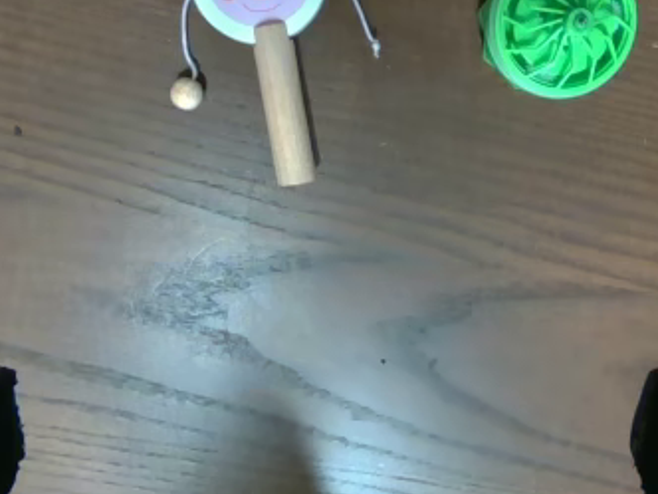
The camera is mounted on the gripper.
If you stood in front of the camera, facing it, which way, left or right, would you turn your head to look straight at the ball at 187,92?
A) right B) left
A
If you covered the half of the photo that doesn't show the ball at 187,92, which half would stay visible, left or right?
A) right B) left
B
